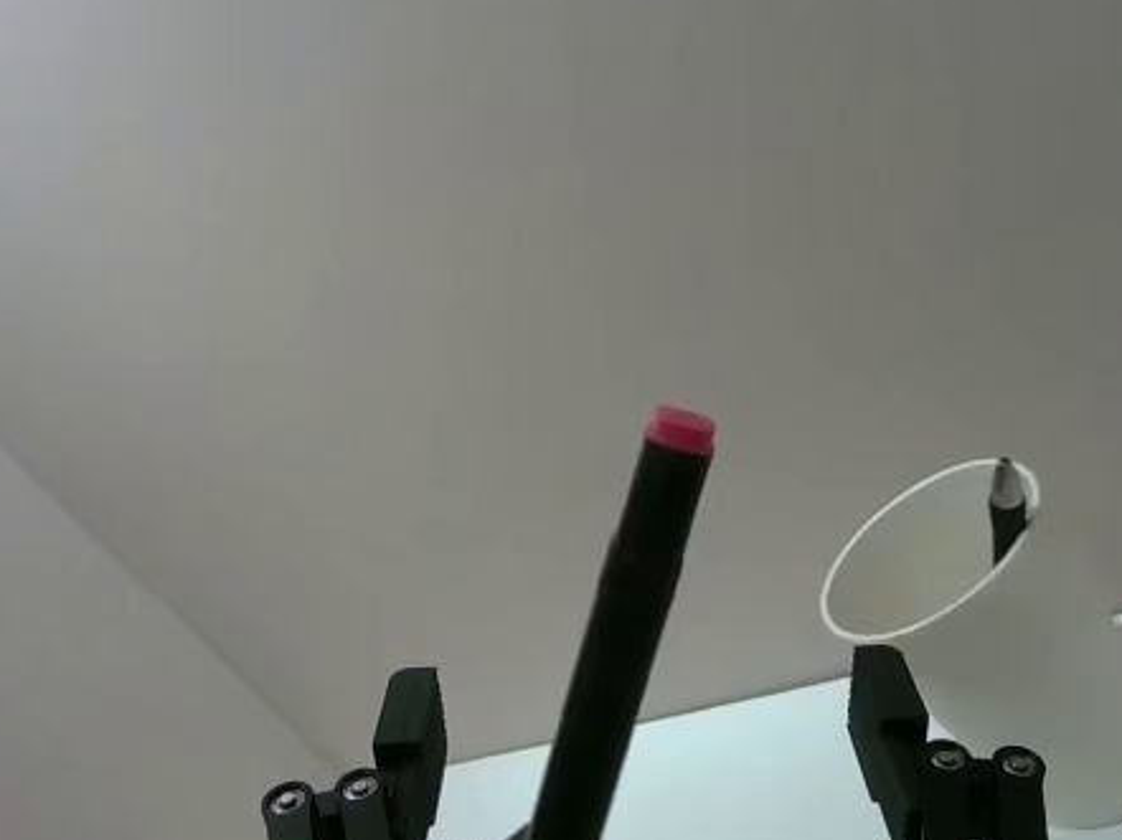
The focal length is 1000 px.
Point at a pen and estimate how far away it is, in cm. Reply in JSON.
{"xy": [615, 645], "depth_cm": 15.3}
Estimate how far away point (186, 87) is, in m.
0.500
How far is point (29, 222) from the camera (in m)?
0.632
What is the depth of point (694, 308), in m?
0.442
